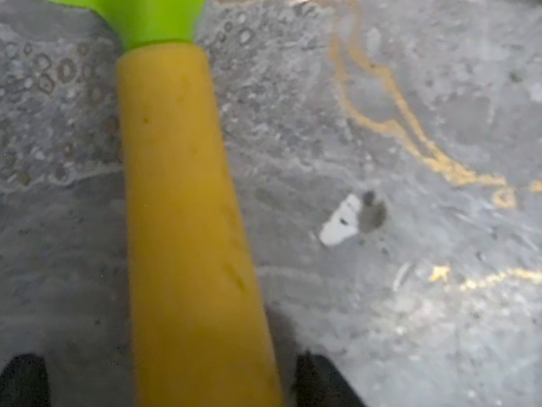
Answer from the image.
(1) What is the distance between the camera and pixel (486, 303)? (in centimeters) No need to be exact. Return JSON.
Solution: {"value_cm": 11}
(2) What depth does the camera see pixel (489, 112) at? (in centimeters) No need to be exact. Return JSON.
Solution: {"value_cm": 11}
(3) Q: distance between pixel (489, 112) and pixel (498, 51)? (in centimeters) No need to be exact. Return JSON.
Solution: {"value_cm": 1}
